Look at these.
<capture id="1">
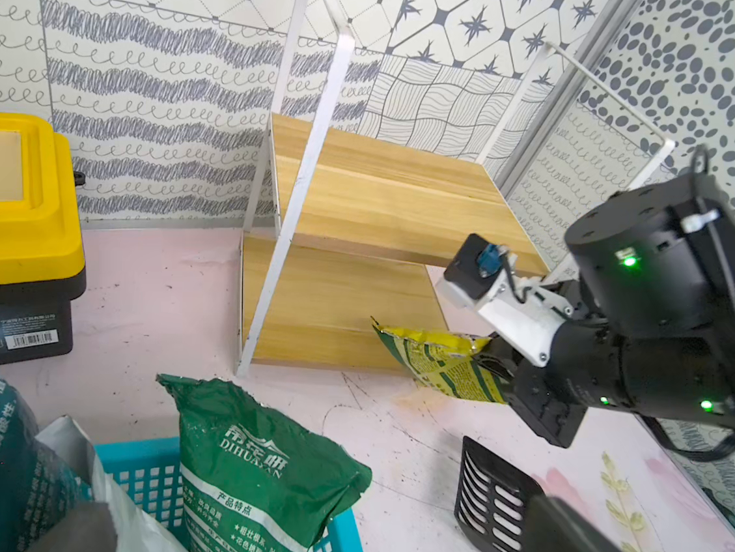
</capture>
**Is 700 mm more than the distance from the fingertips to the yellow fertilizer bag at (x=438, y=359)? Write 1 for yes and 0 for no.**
1

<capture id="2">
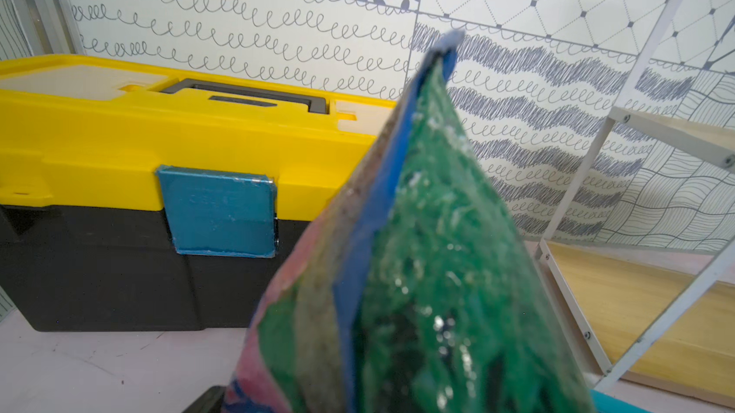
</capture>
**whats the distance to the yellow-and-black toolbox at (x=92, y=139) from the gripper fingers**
197 mm

